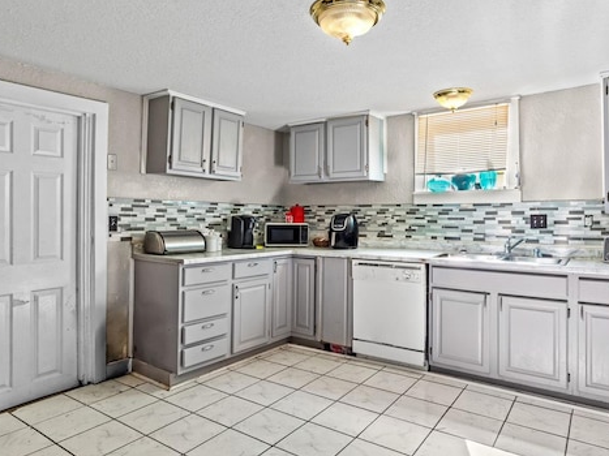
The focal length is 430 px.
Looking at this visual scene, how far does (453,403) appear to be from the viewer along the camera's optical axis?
2835 millimetres

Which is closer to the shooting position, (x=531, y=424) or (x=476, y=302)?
(x=531, y=424)

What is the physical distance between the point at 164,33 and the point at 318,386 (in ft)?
8.19

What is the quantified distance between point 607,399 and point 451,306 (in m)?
1.06

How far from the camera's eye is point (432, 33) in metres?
2.28

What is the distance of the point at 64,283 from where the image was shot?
10.3 ft

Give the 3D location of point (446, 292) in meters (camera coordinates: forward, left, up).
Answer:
(3.27, -1.08, -0.49)

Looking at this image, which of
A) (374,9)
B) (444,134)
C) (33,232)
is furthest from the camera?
(444,134)

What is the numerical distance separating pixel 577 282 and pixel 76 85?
3663mm

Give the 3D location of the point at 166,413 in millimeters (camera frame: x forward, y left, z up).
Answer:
(2707, 843, -1134)

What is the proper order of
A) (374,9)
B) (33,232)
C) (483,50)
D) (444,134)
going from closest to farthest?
(374,9) < (483,50) < (33,232) < (444,134)

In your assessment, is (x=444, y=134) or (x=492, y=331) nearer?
(x=492, y=331)

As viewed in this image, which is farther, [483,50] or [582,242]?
[582,242]

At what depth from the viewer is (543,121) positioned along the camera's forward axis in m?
3.40

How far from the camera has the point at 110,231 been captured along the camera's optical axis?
10.9 feet

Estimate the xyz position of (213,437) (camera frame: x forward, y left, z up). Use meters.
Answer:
(2.42, 0.50, -1.14)

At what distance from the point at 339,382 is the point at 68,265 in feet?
7.03

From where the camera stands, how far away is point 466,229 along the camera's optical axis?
3.78m

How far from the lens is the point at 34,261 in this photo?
9.75 ft

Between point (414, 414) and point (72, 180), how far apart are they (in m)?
2.81

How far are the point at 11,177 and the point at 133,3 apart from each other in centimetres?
154

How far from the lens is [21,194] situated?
2.88 m

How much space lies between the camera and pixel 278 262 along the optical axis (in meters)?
3.99
